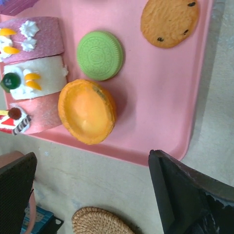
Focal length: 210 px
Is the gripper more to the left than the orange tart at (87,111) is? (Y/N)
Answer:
N.
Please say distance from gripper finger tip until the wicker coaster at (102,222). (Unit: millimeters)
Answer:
160 mm.
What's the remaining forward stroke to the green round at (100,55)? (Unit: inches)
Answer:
3.4 in.
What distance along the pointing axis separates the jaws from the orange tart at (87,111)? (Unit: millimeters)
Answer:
59 mm.
